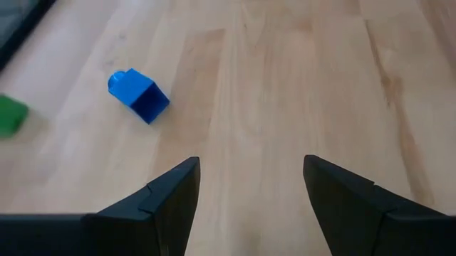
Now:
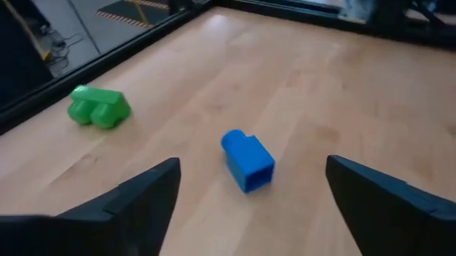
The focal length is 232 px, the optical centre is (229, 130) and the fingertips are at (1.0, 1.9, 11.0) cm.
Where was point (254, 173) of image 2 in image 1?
[138, 100]
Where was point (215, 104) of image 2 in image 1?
[106, 61]
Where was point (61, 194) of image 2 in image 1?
out of view
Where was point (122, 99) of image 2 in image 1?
[10, 102]
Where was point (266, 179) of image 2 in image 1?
[163, 103]
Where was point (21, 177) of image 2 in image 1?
out of view
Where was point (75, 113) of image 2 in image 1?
out of view
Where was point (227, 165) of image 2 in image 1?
[127, 108]
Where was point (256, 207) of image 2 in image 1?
[161, 130]
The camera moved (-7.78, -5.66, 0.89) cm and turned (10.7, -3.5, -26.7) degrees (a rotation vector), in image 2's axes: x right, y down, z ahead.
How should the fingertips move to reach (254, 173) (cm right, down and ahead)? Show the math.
Match in image 1: (138, 100)
Lens distortion: small
Corrected for the turn = (138, 100) rotated by (-10.7, 3.5, 26.7) degrees = (168, 109)
Parallax in x = 168 - 254 = -86 px
Pixels from centre = 168 - 229 = -61 px
Depth = (focal length * move right - pixels from centre * move ahead) / parallax = (232 * (-7.78) - (-61) * 0.89) / (-86) = (-1804.96 - (-54.29)) / (-86) = -1750.67 / (-86) = 20.4 cm
Right of the camera = (x - centre x) * depth / focal length = (254 - 229) * 20.4 / 232 = 2.2 cm
Down from the camera = (y - centre y) * depth / focal length = (173 - 130) * 20.4 / 232 = 3.8 cm
Offset = (right, down, depth) - fingertips = (2.2, 3.8, 20.4) - (1.0, 1.9, 11.0) = (1.2, 1.9, 9.4) cm
Between the fingers? no
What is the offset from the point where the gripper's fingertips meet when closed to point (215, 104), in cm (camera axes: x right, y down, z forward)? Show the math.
Match in image 1: (106, 61)
Lens distortion: small
Corrected for the turn = (106, 61) rotated by (-10.7, 3.5, 26.7) degrees = (160, 65)
Parallax in x = 160 - 215 = -55 px
Pixels from centre = 160 - 229 = -69 px
Depth = (focal length * move right - pixels from centre * move ahead) / parallax = (232 * (-7.78) - (-69) * 0.89) / (-55) = (-1804.96 - (-61.41)) / (-55) = -1743.55 / (-55) = 31.7 cm
Right of the camera = (x - centre x) * depth / focal length = (215 - 229) * 31.7 / 232 = -1.9 cm
Down from the camera = (y - centre y) * depth / focal length = (104 - 130) * 31.7 / 232 = -3.6 cm
Offset = (right, down, depth) - fingertips = (-1.9, -3.6, 31.7) - (1.0, 1.9, 11.0) = (-2.9, -5.5, 20.7) cm
Between the fingers? no
